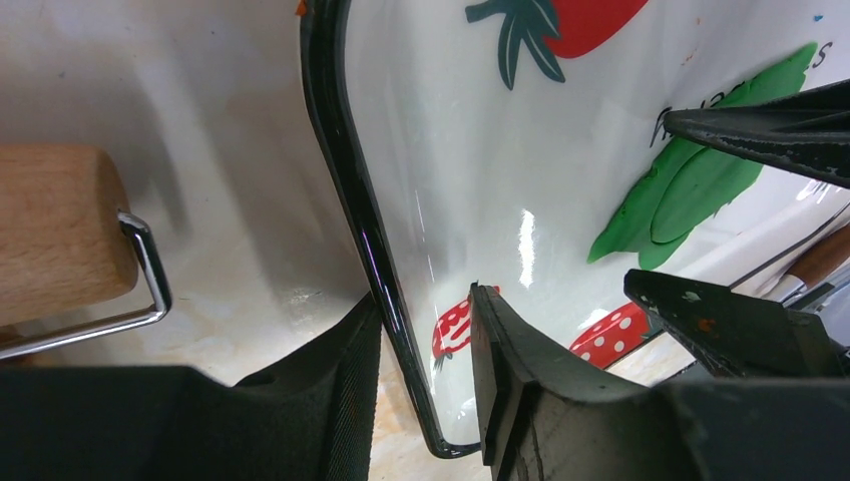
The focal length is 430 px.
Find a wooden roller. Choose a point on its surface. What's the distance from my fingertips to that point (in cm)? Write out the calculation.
Where the fingertips would meet: pixel (432, 297), depth ≈ 14.9 cm
Wooden roller: pixel (69, 268), depth ≈ 6.8 cm
Ahead = object depth − fingertip depth = 6.8 − 14.9 = -8.1 cm
Right of the fingertips ≈ -5.7 cm
Down from the fingertips ≈ -1.5 cm
Total distance = √(ahead² + right² + down²) = √((-8.1)² + (-5.7)² + (-1.5)²) = 10.0 cm
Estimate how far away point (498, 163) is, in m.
0.14
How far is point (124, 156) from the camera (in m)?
0.09
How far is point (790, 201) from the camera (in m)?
0.29
